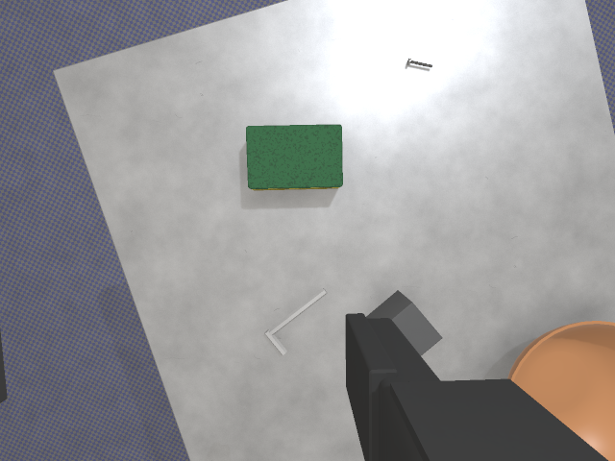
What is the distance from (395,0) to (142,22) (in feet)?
3.390

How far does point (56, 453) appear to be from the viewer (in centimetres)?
109.8

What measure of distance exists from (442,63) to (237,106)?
217 millimetres

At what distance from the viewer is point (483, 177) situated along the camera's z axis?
1.078 ft

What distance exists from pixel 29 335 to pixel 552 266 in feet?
4.828

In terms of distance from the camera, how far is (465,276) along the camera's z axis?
1.101 feet

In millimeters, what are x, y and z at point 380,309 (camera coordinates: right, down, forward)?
(77, 84, 325)

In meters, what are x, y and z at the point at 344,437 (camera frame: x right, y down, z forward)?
(0.042, 0.233, 0.346)

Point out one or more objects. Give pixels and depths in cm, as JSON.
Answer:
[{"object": "cube", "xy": [408, 322], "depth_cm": 29.0}, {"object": "bowl", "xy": [574, 379], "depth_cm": 34.2}, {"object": "sponge", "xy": [294, 157], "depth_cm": 29.5}, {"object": "hex key", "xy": [289, 319], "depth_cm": 32.8}, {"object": "bolt", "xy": [417, 62], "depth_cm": 31.4}]

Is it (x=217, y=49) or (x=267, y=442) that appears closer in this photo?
(x=217, y=49)

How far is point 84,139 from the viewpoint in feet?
1.039

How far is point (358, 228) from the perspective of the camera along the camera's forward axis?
329 mm

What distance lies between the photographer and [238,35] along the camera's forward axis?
0.313 m

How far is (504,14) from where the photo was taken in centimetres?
31.7

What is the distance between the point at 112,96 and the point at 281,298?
27.2 cm

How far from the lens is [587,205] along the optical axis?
0.333 meters

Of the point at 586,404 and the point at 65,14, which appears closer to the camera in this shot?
the point at 586,404

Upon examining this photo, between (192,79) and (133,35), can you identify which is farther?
(133,35)
